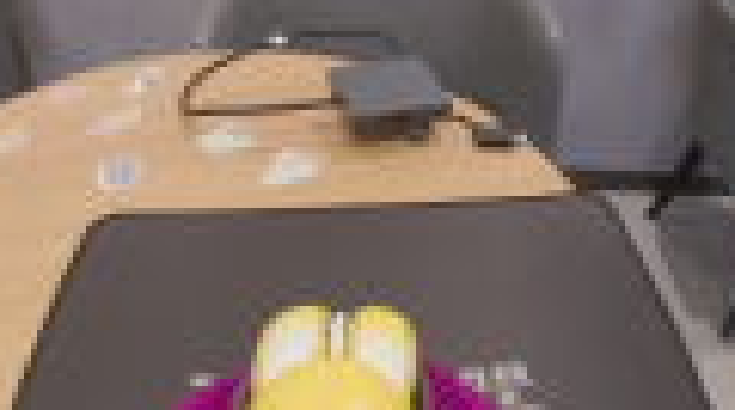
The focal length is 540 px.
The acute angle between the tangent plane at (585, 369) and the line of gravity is 89°.
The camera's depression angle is 39°.
